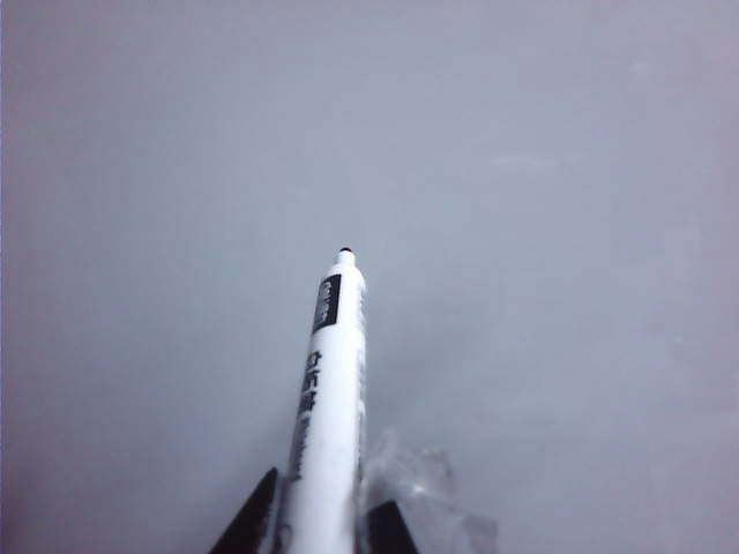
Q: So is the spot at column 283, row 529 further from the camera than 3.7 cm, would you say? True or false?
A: true
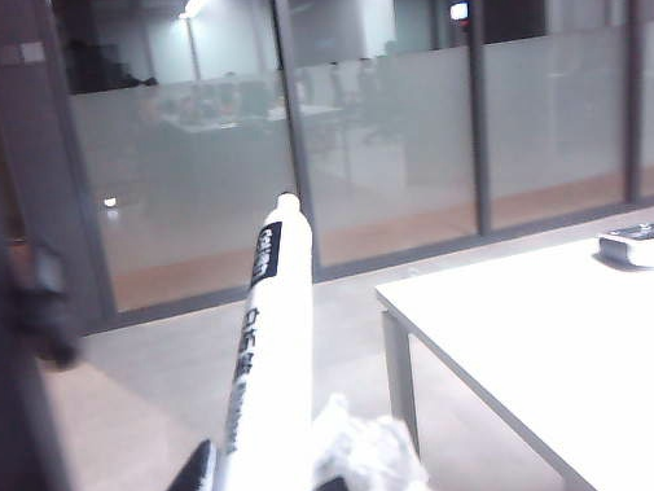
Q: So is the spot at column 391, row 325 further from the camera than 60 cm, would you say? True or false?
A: true
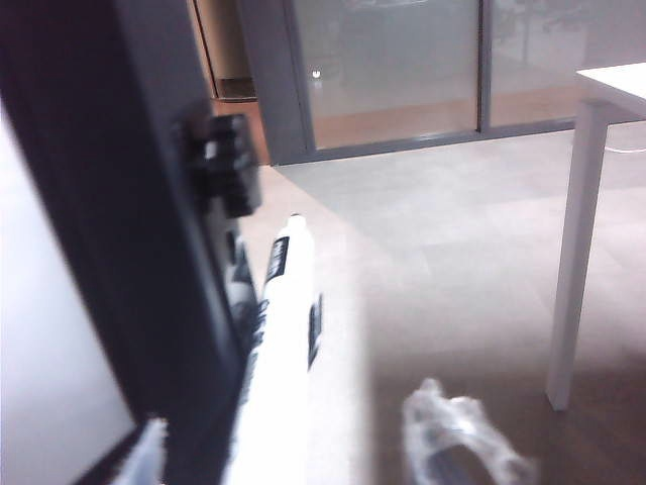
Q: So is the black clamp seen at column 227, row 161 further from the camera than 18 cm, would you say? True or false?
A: false
